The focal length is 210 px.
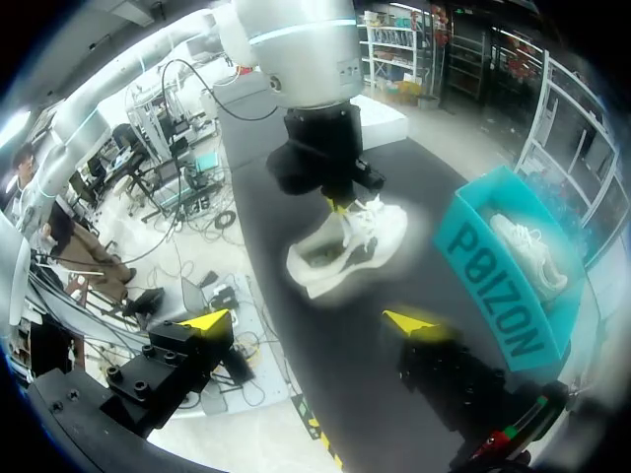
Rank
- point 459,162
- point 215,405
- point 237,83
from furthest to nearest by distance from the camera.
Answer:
point 237,83 > point 459,162 > point 215,405

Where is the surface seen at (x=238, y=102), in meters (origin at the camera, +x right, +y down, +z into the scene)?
(-0.562, -1.083, 1.334)

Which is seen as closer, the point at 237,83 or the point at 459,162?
the point at 459,162

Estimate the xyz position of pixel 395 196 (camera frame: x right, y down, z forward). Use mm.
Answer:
(238, -116, 526)

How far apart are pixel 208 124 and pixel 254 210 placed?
142.77 inches

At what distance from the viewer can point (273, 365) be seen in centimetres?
89.3

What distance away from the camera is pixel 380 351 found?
12.84 inches

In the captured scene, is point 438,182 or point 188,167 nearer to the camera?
point 438,182

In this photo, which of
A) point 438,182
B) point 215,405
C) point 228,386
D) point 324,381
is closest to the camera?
point 324,381

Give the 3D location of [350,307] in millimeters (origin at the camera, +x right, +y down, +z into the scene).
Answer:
(81, 134, 383)

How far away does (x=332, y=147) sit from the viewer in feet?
0.652

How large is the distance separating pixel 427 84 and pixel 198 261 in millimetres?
4005

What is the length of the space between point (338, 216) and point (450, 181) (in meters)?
0.465

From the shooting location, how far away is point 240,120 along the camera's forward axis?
104.2 centimetres

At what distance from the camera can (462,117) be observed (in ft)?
7.683

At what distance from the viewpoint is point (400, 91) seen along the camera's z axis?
2.361 meters

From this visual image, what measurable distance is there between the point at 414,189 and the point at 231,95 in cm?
202.1

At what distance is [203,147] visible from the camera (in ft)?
8.758

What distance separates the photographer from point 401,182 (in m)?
0.555

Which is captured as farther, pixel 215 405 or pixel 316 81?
pixel 215 405

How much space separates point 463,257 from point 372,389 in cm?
31.2

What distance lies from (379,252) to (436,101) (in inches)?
145.17

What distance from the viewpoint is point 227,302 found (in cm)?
107.9
